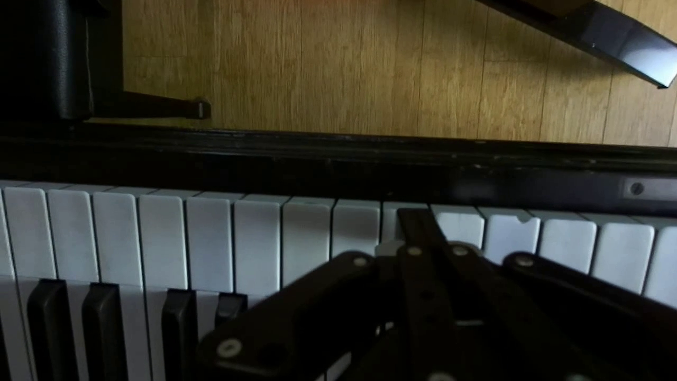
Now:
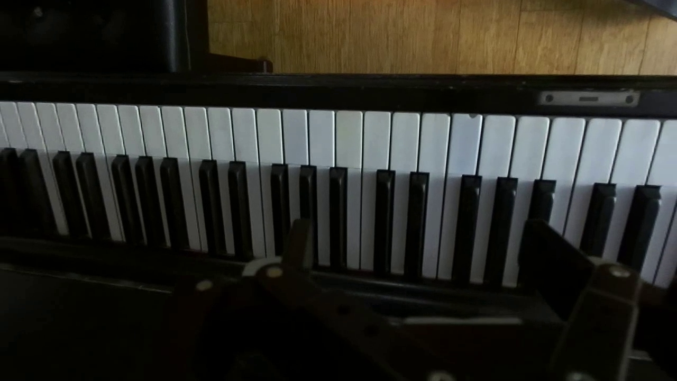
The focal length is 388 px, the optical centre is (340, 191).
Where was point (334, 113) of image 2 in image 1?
[280, 207]
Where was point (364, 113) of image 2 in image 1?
[332, 208]
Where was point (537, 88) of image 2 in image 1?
[617, 171]
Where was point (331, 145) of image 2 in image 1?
[275, 260]
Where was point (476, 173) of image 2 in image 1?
hidden
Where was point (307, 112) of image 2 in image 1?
[230, 203]
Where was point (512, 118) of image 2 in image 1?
[591, 226]
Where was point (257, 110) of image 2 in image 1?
[142, 196]
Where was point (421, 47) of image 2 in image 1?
[380, 94]
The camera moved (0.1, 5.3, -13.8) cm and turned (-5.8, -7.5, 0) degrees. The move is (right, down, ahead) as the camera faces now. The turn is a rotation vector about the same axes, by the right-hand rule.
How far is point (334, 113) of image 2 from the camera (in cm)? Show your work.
Same point in image 1: (280, 207)
Lens distortion: small
With the camera's turn undone = (280, 207) rotated by (5.8, 7.5, 0) degrees = (331, 168)
Disparity in y = 168 - 113 = 55 px
Pixels from centre = 168 - 191 = -23 px
Depth = (focal length × move down - pixels from centre × move ahead) / disparity = (388 × 5.3 - (-23) × (-13.8)) / 55 = (2056.4 - 317.4) / 55 = 1739 / 55 = 31.6 cm
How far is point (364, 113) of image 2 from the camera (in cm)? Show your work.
Same point in image 1: (332, 208)
Lens distortion: small
With the camera's turn undone = (332, 208) rotated by (5.8, 7.5, 0) degrees = (383, 169)
Disparity in y = 169 - 113 = 56 px
Pixels from centre = 169 - 191 = -22 px
Depth = (focal length × move down - pixels from centre × move ahead) / disparity = (388 × 5.3 - (-22) × (-13.8)) / 56 = (2056.4 - 303.6) / 56 = 1752.8 / 56 = 31.3 cm
